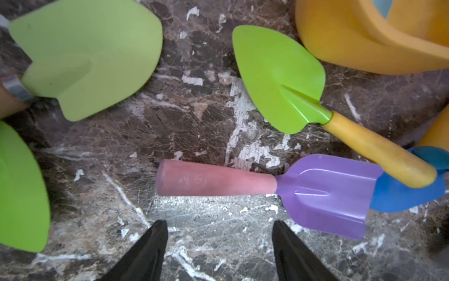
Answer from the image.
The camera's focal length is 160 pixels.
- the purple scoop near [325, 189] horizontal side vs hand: right
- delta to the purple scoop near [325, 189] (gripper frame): 10.4cm to the right, 2.3cm down, 5.5cm forward
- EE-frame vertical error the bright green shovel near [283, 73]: 7.4cm up
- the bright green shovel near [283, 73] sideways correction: 5.7cm to the right
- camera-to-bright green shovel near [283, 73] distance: 14.1cm
